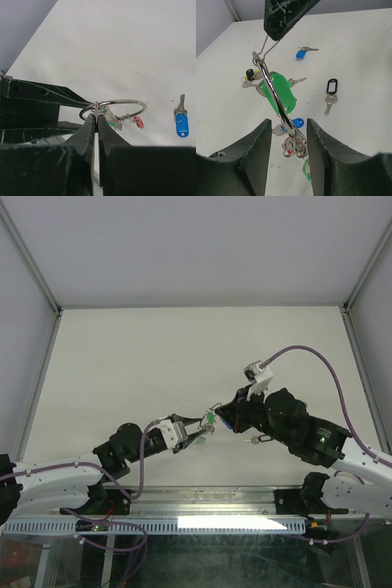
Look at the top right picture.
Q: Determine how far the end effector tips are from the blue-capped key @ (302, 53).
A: around 372mm
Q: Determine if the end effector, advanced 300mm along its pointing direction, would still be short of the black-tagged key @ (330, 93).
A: nope
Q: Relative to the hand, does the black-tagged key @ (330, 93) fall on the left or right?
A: right
